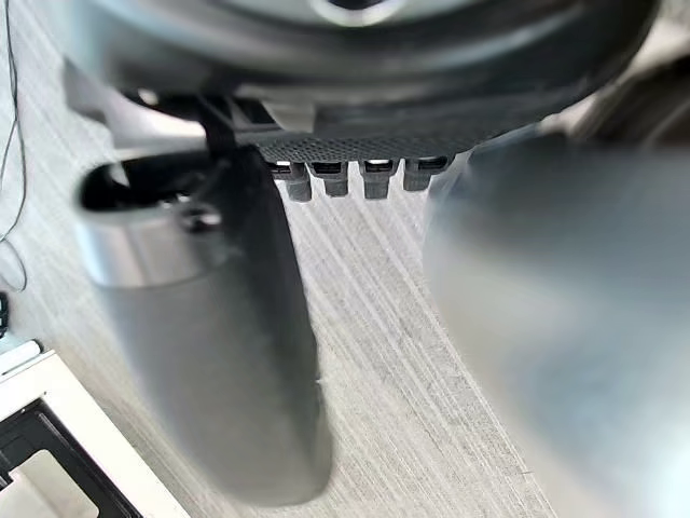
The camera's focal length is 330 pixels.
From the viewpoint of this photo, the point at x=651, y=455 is 109 mm away.
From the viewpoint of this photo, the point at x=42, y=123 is 820 mm away.
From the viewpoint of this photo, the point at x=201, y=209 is 47 mm away.
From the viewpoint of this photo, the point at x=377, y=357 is 758 mm away.
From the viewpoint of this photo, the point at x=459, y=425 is 754 mm away.
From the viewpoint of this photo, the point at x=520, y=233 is 148 mm away.
